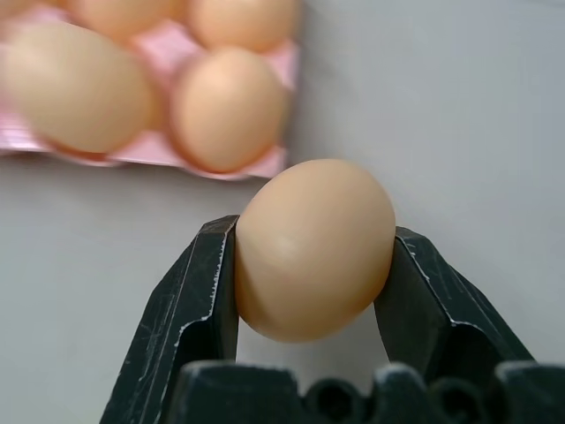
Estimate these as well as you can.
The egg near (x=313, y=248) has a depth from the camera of 72 mm.
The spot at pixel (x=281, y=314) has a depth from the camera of 75 mm.
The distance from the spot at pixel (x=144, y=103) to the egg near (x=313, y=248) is 89 mm.
